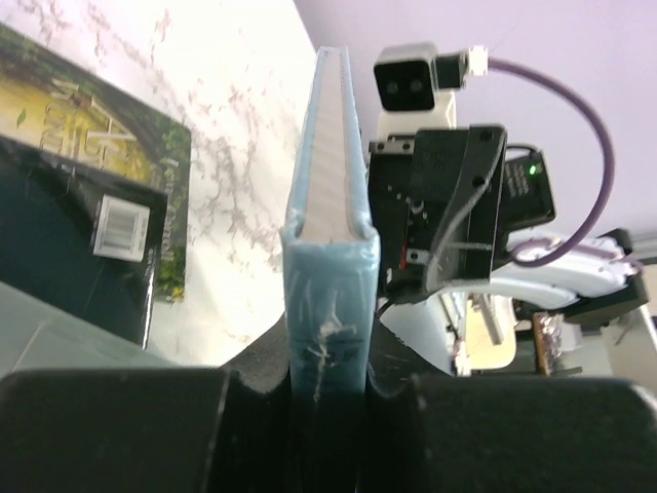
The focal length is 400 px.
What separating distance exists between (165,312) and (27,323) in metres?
0.12

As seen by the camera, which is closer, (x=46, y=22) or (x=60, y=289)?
(x=60, y=289)

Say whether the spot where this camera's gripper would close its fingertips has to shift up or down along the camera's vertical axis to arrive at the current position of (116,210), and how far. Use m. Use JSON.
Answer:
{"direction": "up", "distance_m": 0.042}

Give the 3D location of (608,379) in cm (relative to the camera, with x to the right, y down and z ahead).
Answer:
(2.3, 1.1, 3.4)

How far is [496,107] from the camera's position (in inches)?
26.37

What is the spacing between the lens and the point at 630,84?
598 mm

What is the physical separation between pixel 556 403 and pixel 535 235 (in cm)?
44.6

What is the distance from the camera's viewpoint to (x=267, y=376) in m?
0.07

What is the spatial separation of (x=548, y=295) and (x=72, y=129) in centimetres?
51.7

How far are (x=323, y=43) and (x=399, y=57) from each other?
1.481 feet

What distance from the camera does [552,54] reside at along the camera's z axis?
23.60 inches

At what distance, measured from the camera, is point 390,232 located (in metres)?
0.29

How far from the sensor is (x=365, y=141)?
747 millimetres

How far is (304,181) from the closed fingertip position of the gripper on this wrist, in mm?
79

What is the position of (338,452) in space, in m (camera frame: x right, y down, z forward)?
(0.001, 0.039, 0.076)

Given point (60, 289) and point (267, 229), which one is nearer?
point (60, 289)

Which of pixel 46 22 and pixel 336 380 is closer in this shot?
pixel 336 380

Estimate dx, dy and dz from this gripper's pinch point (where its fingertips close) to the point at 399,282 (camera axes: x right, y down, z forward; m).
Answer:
(0.048, 0.006, 0.136)

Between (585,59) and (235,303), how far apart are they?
0.61m

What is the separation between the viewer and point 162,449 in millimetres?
31

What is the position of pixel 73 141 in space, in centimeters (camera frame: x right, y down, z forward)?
(-16.6, -6.8, 25.3)

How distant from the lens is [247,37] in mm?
482

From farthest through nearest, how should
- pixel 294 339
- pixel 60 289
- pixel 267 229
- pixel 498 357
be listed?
pixel 498 357 > pixel 267 229 > pixel 60 289 > pixel 294 339

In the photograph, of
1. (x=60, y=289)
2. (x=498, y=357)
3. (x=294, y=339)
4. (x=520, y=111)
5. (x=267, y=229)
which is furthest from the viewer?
(x=498, y=357)

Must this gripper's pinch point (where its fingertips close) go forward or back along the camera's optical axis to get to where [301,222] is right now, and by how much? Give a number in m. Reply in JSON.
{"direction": "back", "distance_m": 0.084}

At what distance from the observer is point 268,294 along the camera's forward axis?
418 millimetres

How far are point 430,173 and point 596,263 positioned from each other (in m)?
0.30
